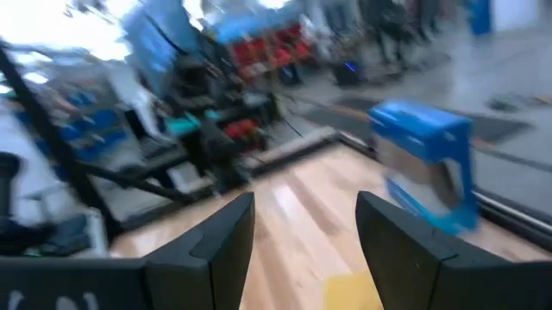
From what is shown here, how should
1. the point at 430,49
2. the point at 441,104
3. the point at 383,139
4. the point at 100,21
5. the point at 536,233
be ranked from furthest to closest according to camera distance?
the point at 430,49 → the point at 100,21 → the point at 441,104 → the point at 383,139 → the point at 536,233

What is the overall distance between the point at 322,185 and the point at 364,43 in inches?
193.09

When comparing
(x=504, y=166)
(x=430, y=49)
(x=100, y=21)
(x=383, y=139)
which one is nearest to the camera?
(x=383, y=139)

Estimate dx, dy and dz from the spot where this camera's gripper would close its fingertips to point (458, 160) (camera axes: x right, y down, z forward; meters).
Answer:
(0.227, -0.015, 0.261)

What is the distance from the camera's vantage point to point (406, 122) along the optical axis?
41.4 cm

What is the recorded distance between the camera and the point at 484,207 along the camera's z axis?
439 mm

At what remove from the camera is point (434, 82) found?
150.15 inches

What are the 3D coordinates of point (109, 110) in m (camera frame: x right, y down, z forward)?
(-2.948, -0.818, 4.764)

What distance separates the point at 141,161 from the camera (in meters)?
1.26

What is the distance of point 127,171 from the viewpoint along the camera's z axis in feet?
3.74

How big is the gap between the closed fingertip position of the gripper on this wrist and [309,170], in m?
0.71

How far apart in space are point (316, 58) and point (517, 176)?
4110 millimetres

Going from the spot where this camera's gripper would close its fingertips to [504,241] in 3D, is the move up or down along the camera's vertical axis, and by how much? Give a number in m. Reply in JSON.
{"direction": "down", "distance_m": 0.100}

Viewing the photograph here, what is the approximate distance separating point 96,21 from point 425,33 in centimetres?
580.3

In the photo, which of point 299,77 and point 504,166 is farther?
point 299,77

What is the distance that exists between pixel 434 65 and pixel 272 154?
458.2 cm

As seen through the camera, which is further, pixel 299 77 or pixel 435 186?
pixel 299 77

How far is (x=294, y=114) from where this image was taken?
441.4cm

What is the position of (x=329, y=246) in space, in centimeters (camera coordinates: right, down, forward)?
(8.7, 15.9, 49.8)

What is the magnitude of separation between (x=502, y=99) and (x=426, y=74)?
62.82 inches

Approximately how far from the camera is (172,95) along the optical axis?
546mm

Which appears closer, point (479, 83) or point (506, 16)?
point (479, 83)

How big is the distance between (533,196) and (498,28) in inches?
184.77

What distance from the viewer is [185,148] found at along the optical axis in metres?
1.25

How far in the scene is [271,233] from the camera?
0.59m

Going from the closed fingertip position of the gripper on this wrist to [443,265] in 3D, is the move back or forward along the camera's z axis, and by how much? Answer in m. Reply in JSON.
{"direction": "back", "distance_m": 0.052}

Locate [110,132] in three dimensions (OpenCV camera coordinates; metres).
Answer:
(-2.967, -0.454, 4.845)
